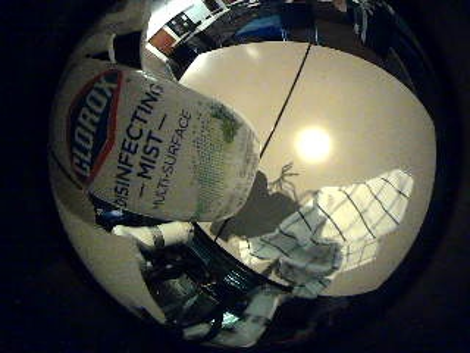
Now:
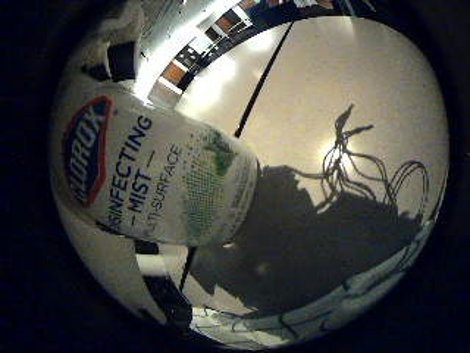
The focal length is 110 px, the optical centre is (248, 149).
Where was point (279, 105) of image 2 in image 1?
[294, 123]
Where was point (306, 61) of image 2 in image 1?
[312, 99]
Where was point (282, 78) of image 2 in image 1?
[297, 107]
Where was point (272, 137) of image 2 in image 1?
[290, 138]
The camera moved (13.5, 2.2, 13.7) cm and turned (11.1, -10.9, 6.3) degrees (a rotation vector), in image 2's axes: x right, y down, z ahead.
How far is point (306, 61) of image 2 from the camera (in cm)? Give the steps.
In image 1: (312, 99)
Lens distortion: too large to triangulate
Depth ~ 13.1 cm
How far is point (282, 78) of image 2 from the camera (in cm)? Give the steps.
In image 1: (297, 107)
Lens distortion: too large to triangulate
Depth ~ 14.5 cm
